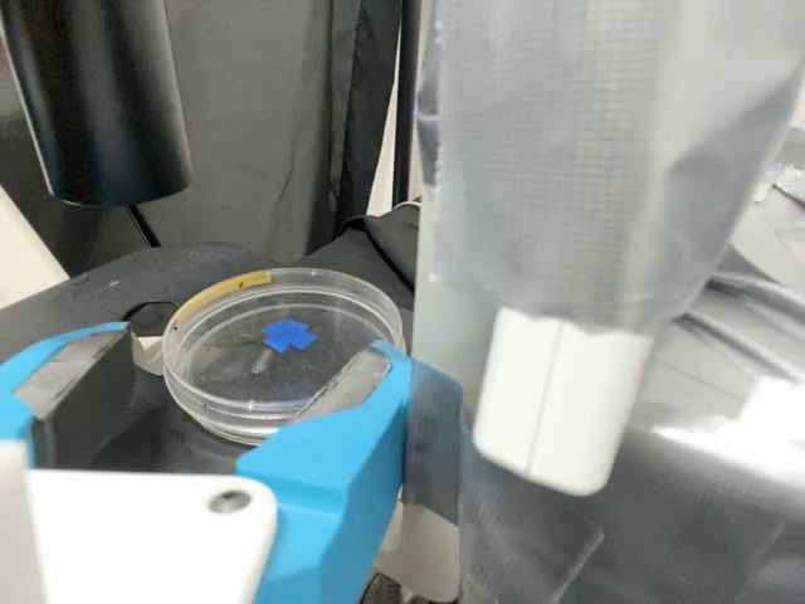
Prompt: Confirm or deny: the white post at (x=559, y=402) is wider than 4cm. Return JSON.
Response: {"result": false}

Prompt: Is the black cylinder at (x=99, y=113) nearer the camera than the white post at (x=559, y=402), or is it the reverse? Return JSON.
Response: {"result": "white post"}

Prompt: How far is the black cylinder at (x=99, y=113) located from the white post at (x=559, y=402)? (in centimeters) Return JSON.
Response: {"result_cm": 15.7}

